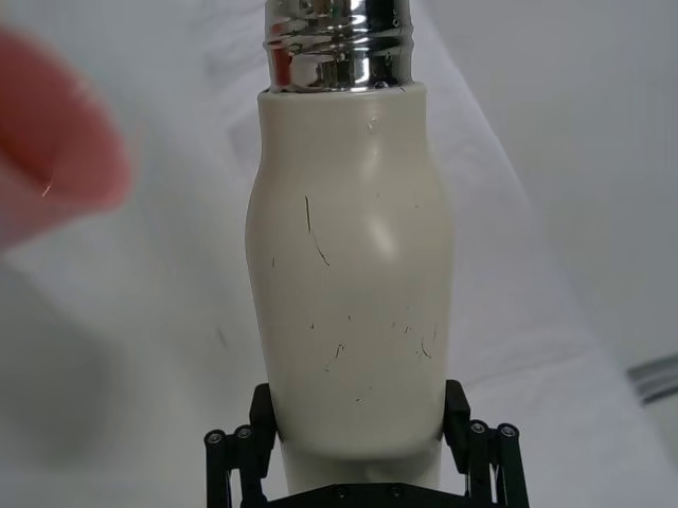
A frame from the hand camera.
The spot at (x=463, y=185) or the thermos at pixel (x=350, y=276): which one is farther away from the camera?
the spot at (x=463, y=185)

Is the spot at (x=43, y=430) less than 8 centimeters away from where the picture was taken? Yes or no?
no

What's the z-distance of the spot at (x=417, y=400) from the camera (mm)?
142 millimeters

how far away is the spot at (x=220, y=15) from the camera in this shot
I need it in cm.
64.3 centimeters

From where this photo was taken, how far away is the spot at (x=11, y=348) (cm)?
17.6 centimeters

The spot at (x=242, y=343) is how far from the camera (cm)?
35.9 centimeters

